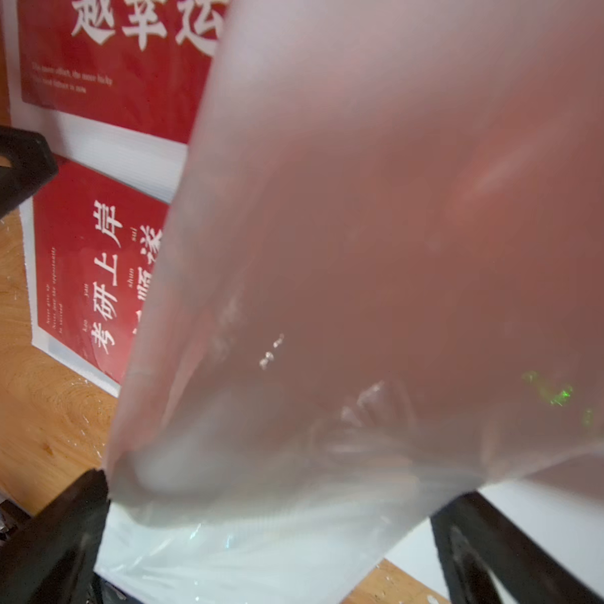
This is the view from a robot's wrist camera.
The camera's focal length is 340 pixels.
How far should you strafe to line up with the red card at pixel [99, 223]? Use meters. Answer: left 0.086
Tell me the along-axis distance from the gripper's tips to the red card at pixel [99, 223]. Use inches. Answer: 4.0
